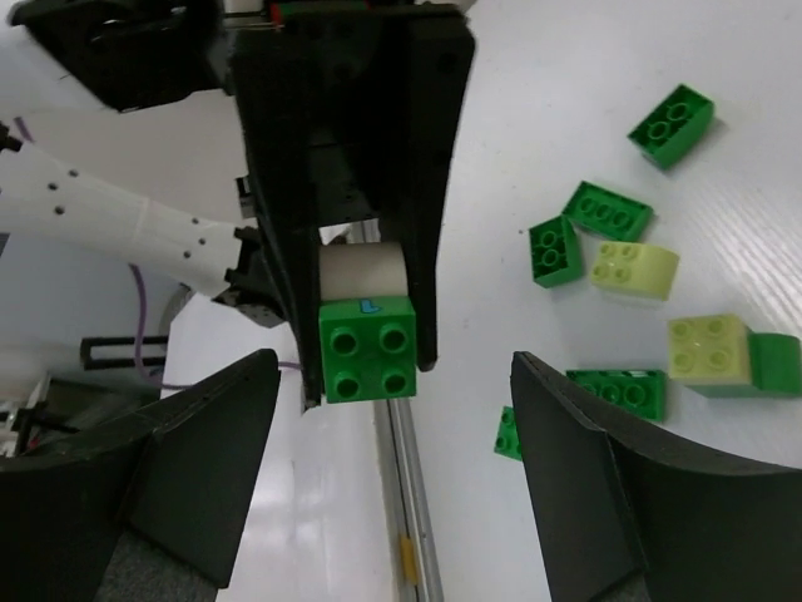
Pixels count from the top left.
(1) Please say whether the dark green top brick @ x=555, y=251 lies to the right of the robot's hand.
A: No B: Yes
Solution: B
(2) How far ahead of the fingertips is the dark green top brick @ x=555, y=251, measured along the gripper's pointing direction?
A: 10.3 cm B: 18.3 cm
Solution: B
(3) how much left or right till im lined up with the dark green lego @ x=369, y=341
Solution: 0.8 cm to the left
(4) Looking at this frame, how far are the fingertips from the pale yellow-green lego @ x=633, y=269?
A: 23.2 cm B: 47.2 cm
Solution: A
(5) i need the depth for the dark green lego @ x=369, y=341
A: 9.6 cm B: 16.0 cm
Solution: B
